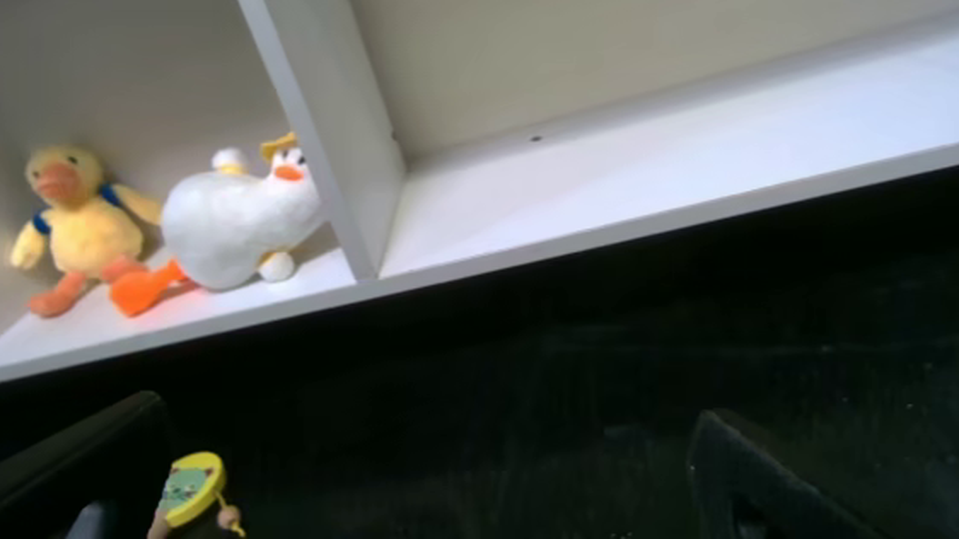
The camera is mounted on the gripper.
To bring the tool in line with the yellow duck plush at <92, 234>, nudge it left.
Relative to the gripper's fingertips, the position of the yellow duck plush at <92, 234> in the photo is higher.
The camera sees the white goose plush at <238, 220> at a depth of 0.338 m.
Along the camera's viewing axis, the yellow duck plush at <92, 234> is 0.431 m out.
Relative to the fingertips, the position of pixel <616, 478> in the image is lower.
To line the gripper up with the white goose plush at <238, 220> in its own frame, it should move 0.125 m left and 0.078 m down.
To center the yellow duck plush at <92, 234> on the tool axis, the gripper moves 0.273 m left and 0.129 m down.
